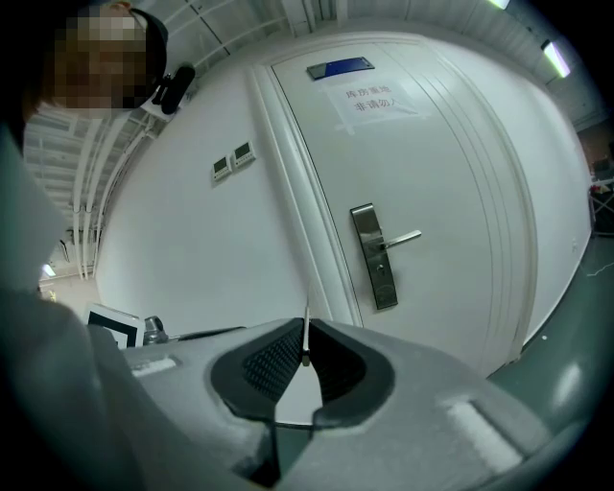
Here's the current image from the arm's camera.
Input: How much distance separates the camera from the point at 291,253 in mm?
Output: 462 millimeters, roughly.
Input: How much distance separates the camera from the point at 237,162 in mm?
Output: 478 millimeters, roughly.
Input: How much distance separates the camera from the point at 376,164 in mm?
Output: 401 millimeters, roughly.
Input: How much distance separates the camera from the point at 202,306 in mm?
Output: 555 millimeters, roughly.
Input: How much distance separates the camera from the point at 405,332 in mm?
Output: 408 millimeters, roughly.
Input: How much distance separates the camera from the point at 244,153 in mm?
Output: 470 millimeters, roughly.
